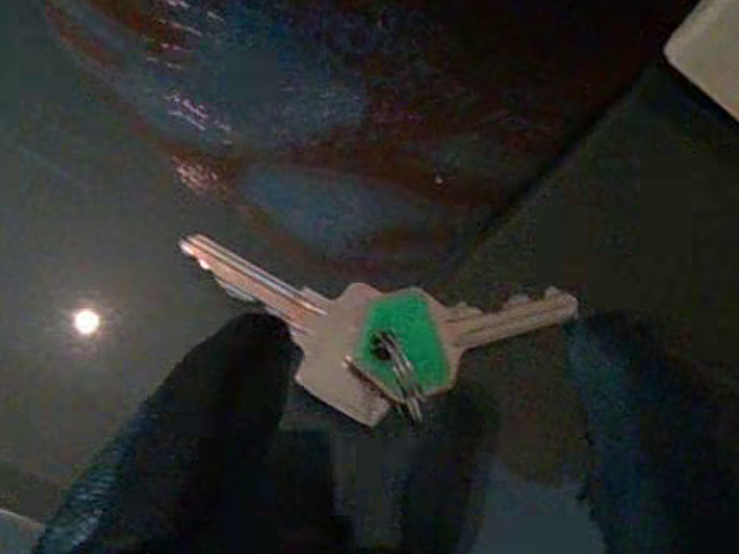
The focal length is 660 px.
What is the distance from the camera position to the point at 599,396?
0.291ft

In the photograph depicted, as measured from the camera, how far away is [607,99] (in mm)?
155

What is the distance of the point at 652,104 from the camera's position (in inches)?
5.99

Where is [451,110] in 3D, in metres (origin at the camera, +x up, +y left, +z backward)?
(0.039, -0.019, -0.153)

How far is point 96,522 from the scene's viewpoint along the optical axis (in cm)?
6.3

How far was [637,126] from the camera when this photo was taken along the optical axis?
0.15 meters

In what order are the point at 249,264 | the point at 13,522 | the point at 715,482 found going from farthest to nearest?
the point at 249,264 > the point at 13,522 > the point at 715,482

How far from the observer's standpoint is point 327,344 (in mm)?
127

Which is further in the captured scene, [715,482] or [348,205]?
[348,205]

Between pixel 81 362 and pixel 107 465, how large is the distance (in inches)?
2.31

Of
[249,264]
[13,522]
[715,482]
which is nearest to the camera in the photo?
[715,482]

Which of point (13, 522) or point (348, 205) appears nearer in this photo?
point (13, 522)

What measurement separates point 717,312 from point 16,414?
143 millimetres

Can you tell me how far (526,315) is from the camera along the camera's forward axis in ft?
0.43

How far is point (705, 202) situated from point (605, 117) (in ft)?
0.10

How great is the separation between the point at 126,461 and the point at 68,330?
64 mm

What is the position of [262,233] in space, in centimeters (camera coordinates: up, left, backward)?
(0.9, 2.2, -13.7)

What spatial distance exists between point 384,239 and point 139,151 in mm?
56

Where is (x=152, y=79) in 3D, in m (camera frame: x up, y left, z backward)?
(0.044, 0.048, -0.145)

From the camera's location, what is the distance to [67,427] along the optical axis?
118 mm

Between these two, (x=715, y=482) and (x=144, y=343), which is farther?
(x=144, y=343)

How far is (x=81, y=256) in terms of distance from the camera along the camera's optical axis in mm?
130
